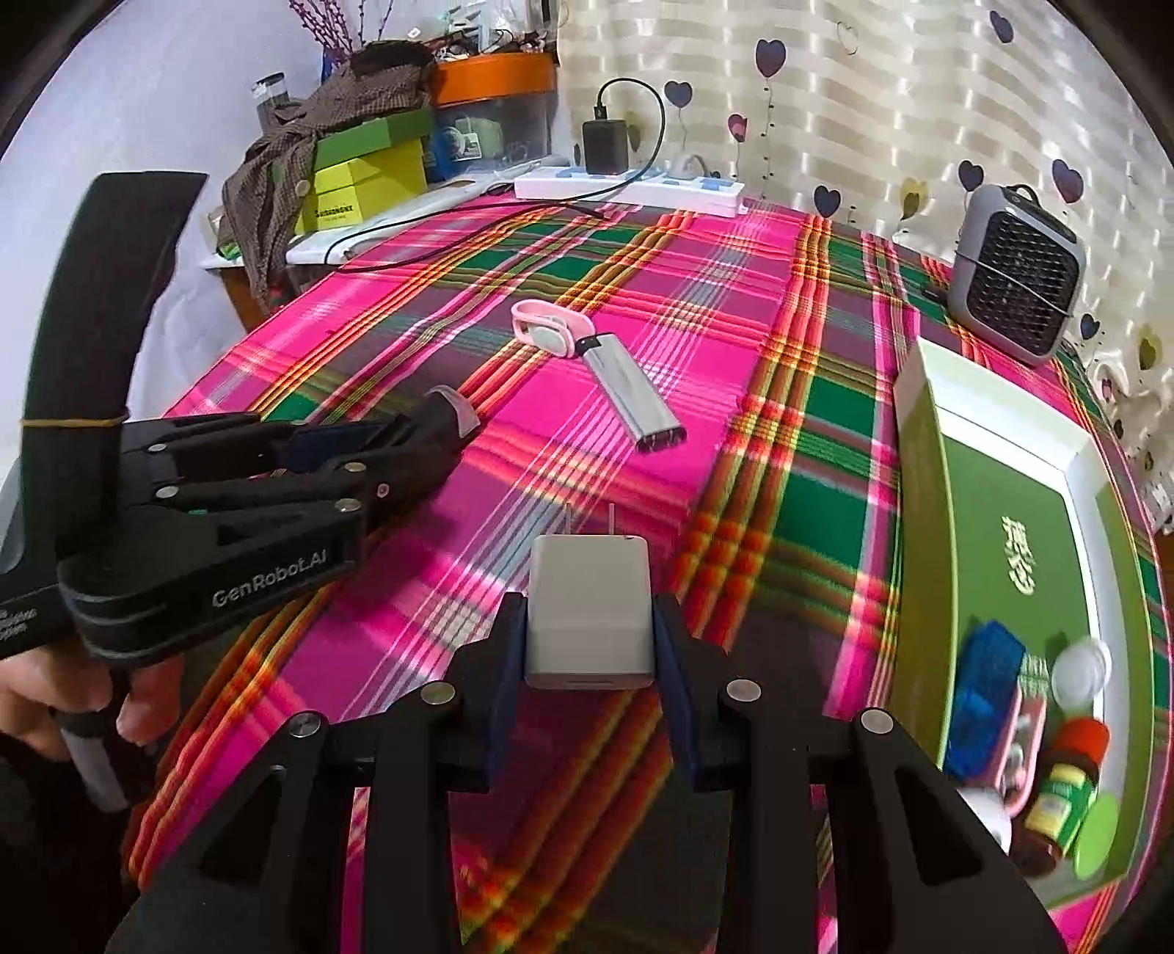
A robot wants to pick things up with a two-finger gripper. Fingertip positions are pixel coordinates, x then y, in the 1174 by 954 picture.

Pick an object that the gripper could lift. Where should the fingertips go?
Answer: [[566, 380], [646, 351]]

